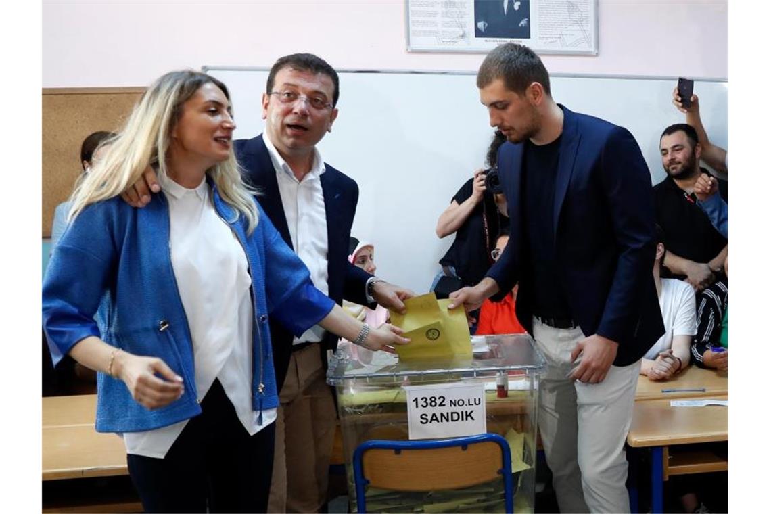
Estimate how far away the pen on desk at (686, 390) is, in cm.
227.1
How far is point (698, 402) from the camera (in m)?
2.117
